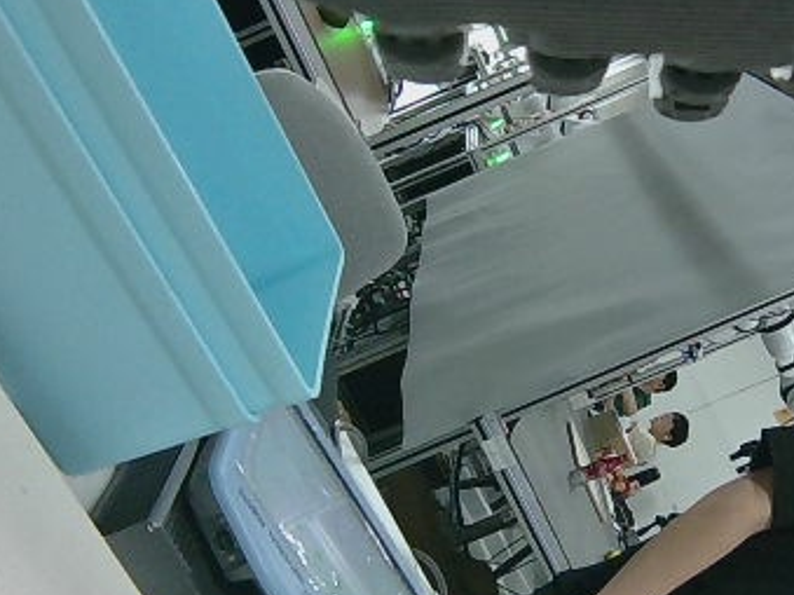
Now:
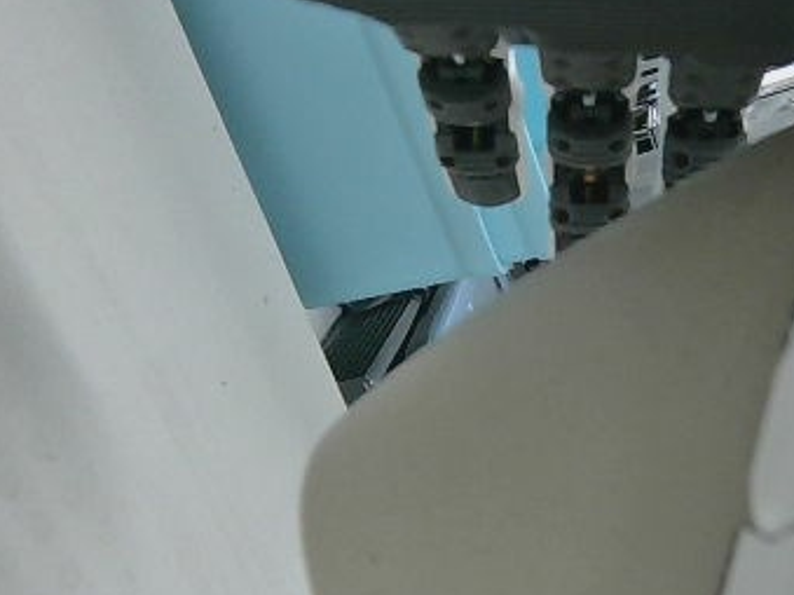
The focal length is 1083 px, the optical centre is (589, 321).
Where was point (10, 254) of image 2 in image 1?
out of view
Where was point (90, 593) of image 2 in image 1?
out of view
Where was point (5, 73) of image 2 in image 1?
out of view
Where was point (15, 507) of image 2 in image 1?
out of view
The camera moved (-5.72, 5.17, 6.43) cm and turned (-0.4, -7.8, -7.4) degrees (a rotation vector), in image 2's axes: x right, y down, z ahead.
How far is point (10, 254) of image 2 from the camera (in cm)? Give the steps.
Same point in image 1: out of view, so can't triangulate
Depth by eye ≈ 30.4 cm
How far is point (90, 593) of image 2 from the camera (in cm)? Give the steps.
Same point in image 1: out of view, so can't triangulate
Depth by eye ≈ 29.9 cm
